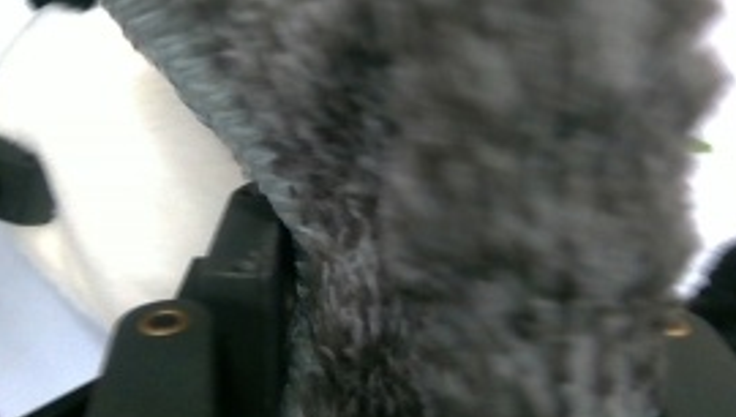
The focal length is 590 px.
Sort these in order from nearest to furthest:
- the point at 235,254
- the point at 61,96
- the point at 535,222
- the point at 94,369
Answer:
1. the point at 535,222
2. the point at 235,254
3. the point at 61,96
4. the point at 94,369

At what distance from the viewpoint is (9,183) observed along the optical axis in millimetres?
152

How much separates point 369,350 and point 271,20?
0.044m

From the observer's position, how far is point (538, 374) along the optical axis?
63mm

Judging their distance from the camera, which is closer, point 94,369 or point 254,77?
point 254,77

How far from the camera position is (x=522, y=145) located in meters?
0.058

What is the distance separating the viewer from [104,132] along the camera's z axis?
15.0 centimetres

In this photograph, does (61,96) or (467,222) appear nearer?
(467,222)

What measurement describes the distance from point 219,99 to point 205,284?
0.087 feet

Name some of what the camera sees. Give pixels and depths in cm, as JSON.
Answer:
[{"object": "grey cloth", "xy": [462, 69], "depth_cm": 5.9}]

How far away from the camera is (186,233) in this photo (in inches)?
5.50

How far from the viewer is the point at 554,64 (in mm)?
55

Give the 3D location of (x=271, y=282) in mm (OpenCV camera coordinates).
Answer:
(-13, 10, 77)

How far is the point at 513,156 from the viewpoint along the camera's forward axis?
0.194 feet

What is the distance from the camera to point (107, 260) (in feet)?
0.496

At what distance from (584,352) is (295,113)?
0.146 ft

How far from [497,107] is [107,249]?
0.124 m

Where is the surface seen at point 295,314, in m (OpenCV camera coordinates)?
(-0.011, 0.015, 0.086)
